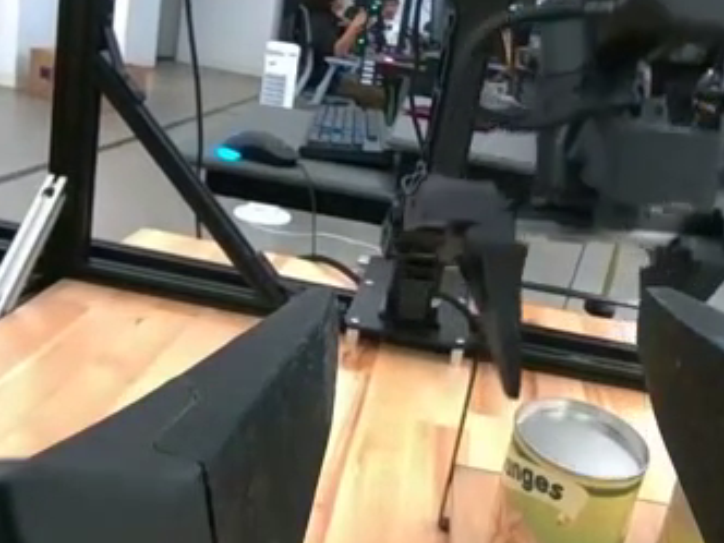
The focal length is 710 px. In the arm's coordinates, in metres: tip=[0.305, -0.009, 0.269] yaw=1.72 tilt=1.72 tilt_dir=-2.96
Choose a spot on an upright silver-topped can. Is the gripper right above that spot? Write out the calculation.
Upright silver-topped can: pixel (578, 463)
Spot straight below the gripper: below the picture
Gap right in the picture: about 0.089 m
Gap up in the picture: about 0.195 m
Picture right, in the arm's axes = (cos(yaw), sin(yaw)) = (cos(1.72), sin(1.72)) = (-0.149, 0.989)
Picture up, in the arm's axes = (-sin(yaw), cos(yaw)) = (-0.989, -0.149)
Move = gap right * picture right + gap up * picture up = 0.089 * (-0.149, 0.989) + 0.195 * (-0.989, -0.149) = (-0.206, 0.059) m
Target = tip + move = (0.305, -0.009) + (-0.206, 0.059) = (0.099, 0.050) m
Distance to move = sqrt((-0.206)^2 + 0.059^2) = 0.214 m
Lined up (within 0.02 m)? 0.214 >= 0.02, so no
